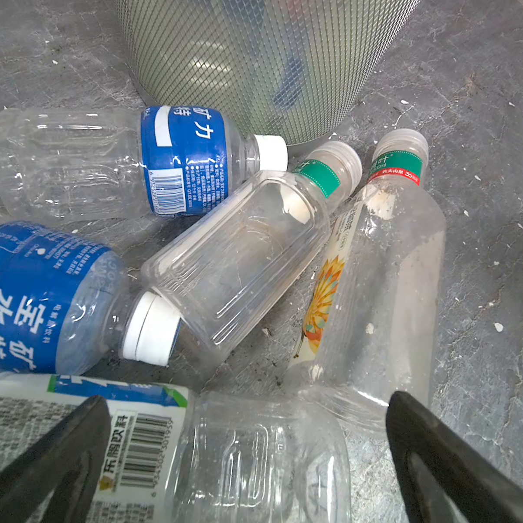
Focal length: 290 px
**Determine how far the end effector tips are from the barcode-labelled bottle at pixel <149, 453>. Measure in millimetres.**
approximately 39 mm

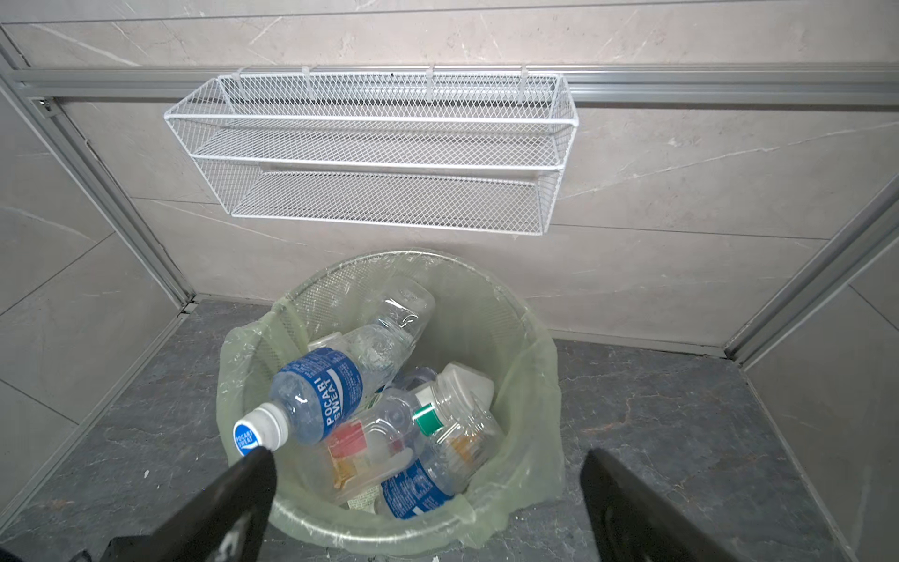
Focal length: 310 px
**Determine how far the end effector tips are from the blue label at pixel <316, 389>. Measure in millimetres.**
approximately 171 mm

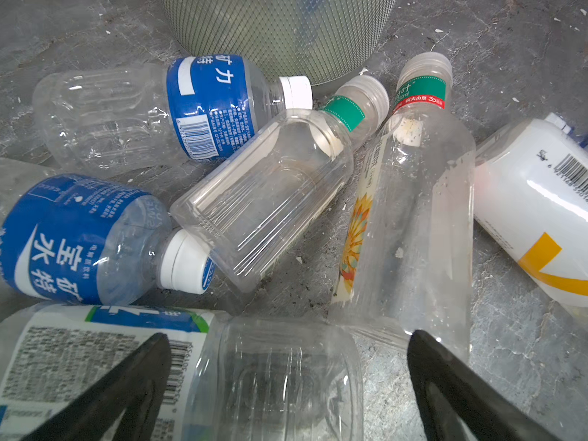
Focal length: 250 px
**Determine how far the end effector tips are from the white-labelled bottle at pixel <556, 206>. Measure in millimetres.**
approximately 166 mm

